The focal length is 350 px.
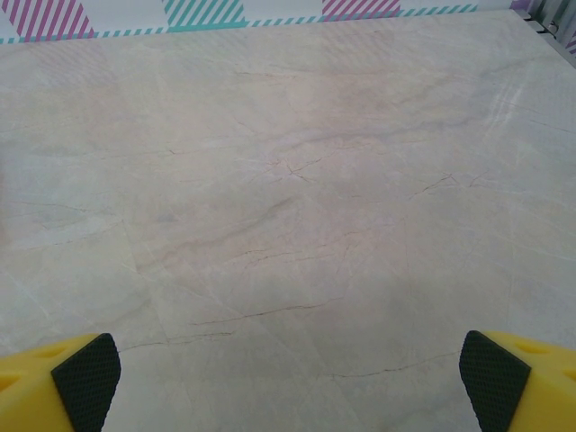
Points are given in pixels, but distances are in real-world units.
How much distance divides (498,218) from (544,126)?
0.101 metres

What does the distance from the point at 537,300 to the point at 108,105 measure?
322mm

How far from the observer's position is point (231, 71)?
1.028 ft

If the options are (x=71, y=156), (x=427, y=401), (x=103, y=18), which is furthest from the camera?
(x=103, y=18)

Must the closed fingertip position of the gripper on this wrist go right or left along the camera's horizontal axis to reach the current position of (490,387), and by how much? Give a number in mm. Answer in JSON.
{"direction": "right", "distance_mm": 46}

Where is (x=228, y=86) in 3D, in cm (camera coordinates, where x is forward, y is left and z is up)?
(29.9, 4.7, 11.1)

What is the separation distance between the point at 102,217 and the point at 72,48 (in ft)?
0.811

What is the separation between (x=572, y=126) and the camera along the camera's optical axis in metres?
0.244

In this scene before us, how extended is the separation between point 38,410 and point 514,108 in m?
0.314

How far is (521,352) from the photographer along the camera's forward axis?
0.245ft

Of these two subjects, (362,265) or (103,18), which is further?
(103,18)

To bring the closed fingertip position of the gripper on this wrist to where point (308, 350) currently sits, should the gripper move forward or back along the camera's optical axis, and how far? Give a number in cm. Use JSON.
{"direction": "forward", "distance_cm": 6.6}

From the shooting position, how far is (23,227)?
214 millimetres

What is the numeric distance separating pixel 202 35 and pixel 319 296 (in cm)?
30.8

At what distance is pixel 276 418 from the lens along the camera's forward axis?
0.143 metres

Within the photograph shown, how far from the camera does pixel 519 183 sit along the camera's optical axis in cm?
21.4

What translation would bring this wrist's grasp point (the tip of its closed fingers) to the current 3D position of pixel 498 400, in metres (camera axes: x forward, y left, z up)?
(-0.015, -0.046, -0.006)

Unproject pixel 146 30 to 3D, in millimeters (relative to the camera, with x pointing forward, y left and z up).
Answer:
(365, 143, 195)

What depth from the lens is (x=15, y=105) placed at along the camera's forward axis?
297 millimetres

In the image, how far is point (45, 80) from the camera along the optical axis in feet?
1.051

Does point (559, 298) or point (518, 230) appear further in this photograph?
point (518, 230)

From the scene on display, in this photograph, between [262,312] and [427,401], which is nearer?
[427,401]

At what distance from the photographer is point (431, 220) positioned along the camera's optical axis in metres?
0.201

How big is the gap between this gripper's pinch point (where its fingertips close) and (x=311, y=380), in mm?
69

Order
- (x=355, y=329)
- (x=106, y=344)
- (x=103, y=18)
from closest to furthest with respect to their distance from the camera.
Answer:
(x=106, y=344), (x=355, y=329), (x=103, y=18)

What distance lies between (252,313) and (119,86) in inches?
9.72

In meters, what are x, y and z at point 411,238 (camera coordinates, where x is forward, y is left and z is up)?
(0.194, -0.070, -0.011)
